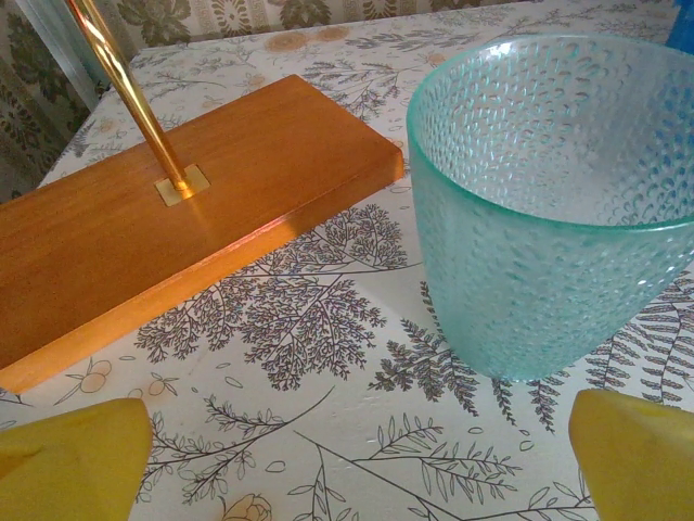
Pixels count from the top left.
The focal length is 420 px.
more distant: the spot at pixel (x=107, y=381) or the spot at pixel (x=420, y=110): the spot at pixel (x=107, y=381)
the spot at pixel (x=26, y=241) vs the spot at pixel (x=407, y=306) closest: the spot at pixel (x=407, y=306)
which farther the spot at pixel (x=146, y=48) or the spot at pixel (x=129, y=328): the spot at pixel (x=146, y=48)
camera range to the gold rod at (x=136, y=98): 190 mm
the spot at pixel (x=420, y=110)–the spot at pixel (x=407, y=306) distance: 95 mm
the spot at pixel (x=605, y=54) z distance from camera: 114 mm
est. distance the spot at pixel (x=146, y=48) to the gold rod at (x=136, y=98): 267 mm
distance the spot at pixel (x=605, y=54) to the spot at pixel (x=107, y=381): 214 mm
